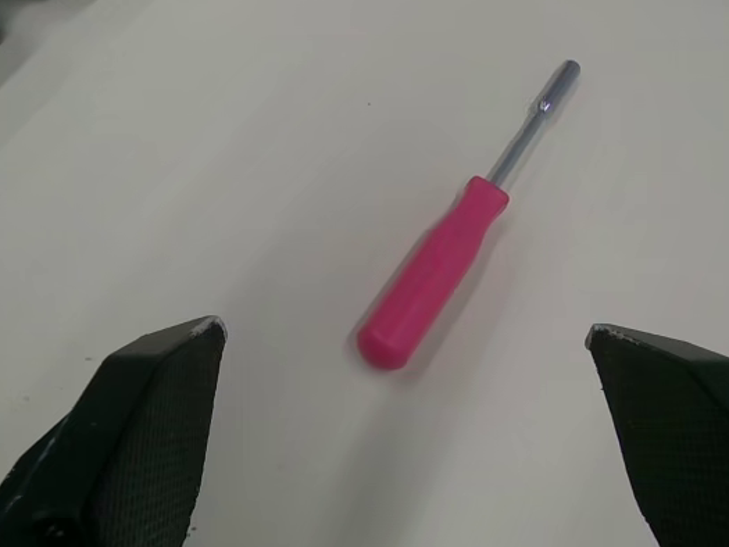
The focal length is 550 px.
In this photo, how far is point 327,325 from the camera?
0.644ft

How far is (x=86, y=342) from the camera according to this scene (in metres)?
0.186

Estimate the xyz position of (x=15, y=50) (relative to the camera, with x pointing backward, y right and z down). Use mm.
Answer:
(-215, -136, -87)

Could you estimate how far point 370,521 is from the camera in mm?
175

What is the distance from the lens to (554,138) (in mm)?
234

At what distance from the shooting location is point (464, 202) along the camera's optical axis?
208mm

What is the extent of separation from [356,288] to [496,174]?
0.250ft

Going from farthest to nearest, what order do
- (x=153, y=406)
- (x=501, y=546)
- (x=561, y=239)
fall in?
(x=561, y=239)
(x=501, y=546)
(x=153, y=406)

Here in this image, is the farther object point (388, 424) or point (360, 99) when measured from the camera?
point (360, 99)

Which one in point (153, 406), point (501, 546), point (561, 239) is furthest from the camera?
point (561, 239)

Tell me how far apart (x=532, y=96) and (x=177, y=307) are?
173 millimetres

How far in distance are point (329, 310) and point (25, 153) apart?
0.127 m

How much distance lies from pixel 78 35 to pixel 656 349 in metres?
0.238

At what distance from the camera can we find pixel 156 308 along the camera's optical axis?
7.56 inches

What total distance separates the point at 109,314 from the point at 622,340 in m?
0.166

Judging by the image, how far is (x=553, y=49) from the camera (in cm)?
25.1

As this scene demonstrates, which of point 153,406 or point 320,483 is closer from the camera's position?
point 153,406

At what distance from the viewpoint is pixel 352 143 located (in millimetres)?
223

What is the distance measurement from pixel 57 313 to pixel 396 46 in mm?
174

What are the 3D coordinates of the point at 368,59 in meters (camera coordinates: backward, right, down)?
(-0.238, 0.002, -0.092)

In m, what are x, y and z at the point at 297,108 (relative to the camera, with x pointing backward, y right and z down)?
(-0.226, -0.027, -0.067)

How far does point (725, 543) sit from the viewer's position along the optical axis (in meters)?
0.064

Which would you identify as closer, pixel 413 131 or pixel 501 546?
pixel 501 546
